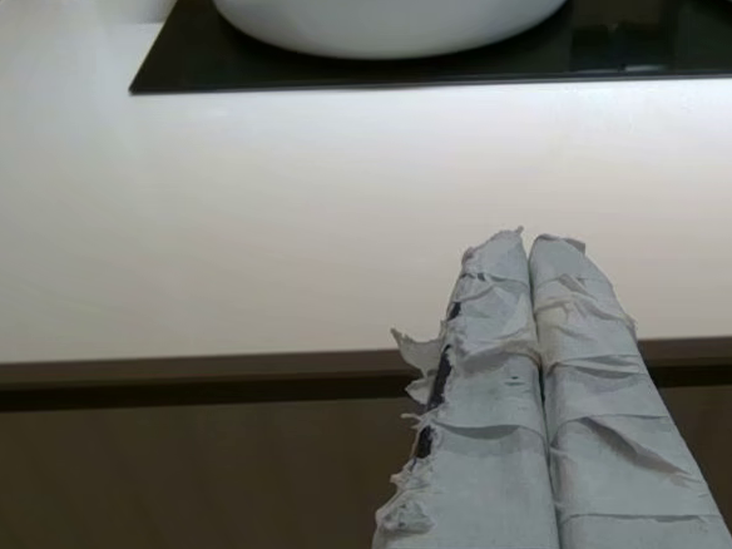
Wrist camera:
Question: how far away is pixel (577, 0) from the camera in this shot
(in centimetres)
Answer: About 71.3 cm.

Question: how far away is pixel (122, 486) from the camera in this shot
(in centimetres)
Answer: About 49.4 cm.

Question: how far away is pixel (347, 310) from the camera in this shot
(in centimetres)
Answer: About 44.1 cm.

